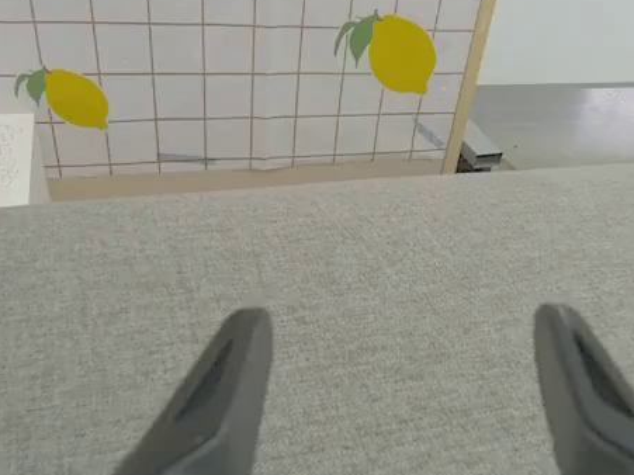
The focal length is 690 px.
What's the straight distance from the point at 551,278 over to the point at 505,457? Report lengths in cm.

around 7.8cm

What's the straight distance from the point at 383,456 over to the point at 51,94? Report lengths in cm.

around 63.2cm

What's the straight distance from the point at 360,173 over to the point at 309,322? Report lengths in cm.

around 66.4cm

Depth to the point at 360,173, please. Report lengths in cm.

around 83.8cm

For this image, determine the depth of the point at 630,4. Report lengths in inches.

around 39.7in

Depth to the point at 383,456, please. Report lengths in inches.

around 5.8in

